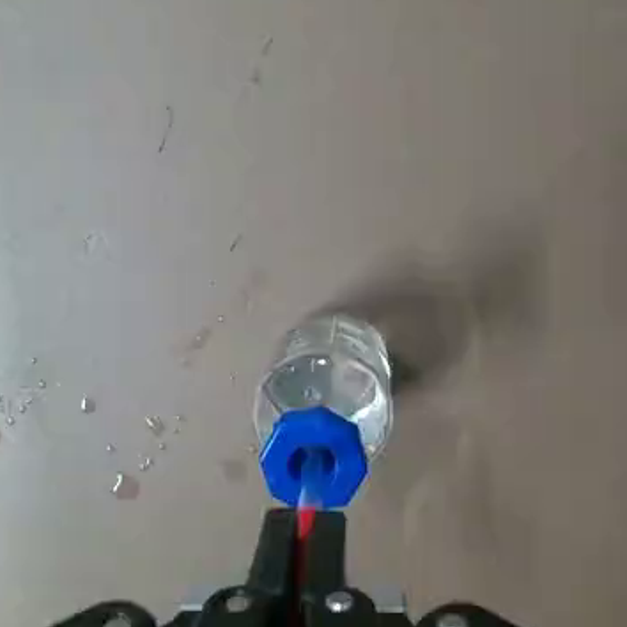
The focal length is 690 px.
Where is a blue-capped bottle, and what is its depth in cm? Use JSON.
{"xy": [321, 411], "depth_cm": 23.2}
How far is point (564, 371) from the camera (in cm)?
33.1
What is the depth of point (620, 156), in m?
0.306
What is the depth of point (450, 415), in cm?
33.8
